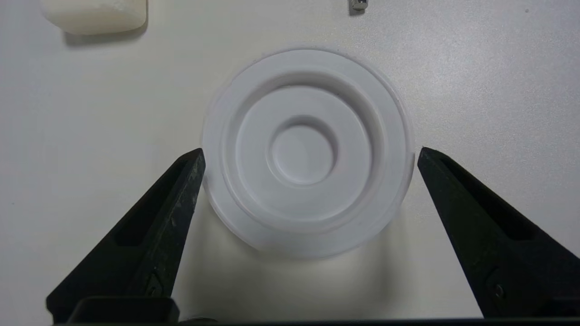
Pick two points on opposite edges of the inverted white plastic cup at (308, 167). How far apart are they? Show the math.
Actual size ≈ 10.0 cm
Endpoints: (308, 47), (308, 257)
Apparent size = 257 - 47 = 210 px
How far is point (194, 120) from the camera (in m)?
0.19
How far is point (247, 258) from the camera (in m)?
0.18
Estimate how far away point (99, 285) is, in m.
0.06
